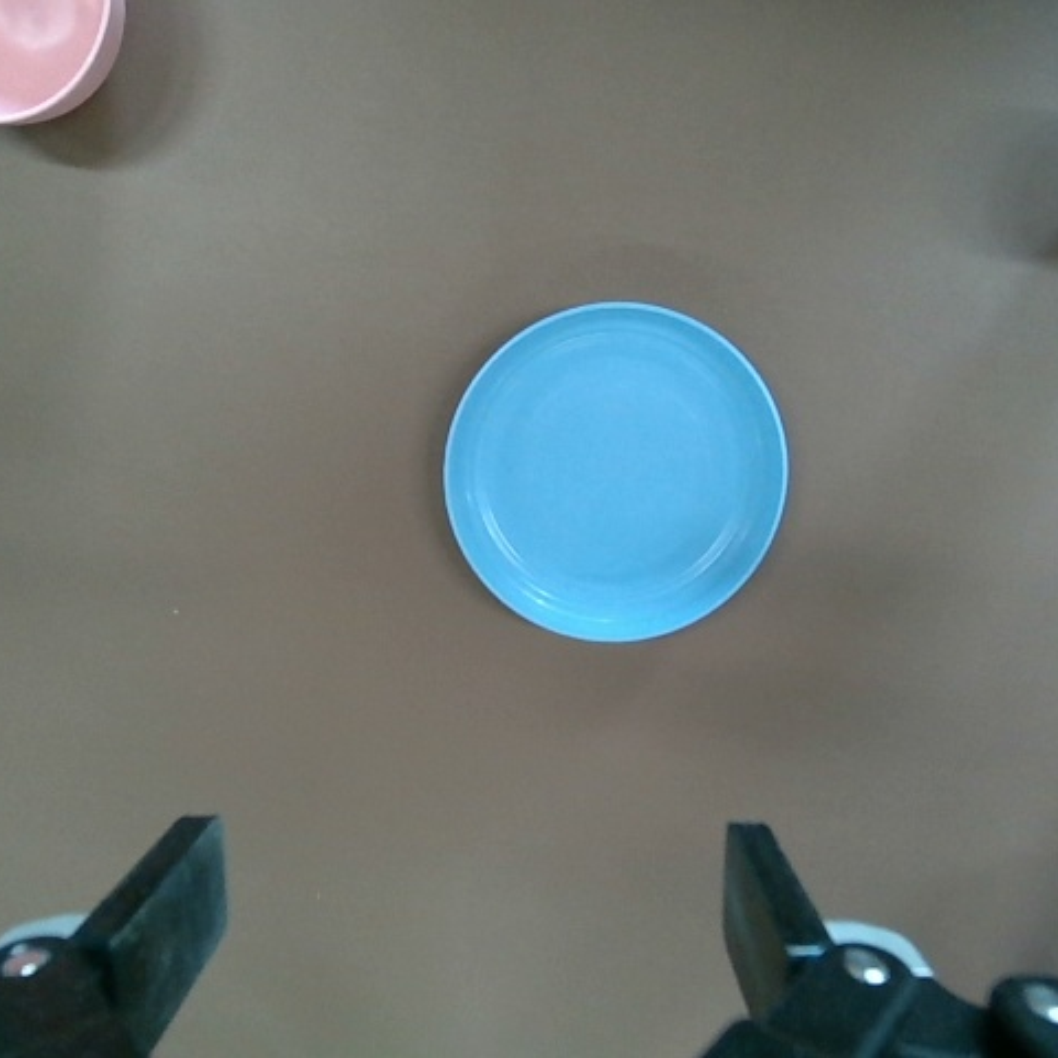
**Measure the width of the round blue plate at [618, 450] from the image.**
19.8 cm

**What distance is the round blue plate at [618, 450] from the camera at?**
50.8 cm

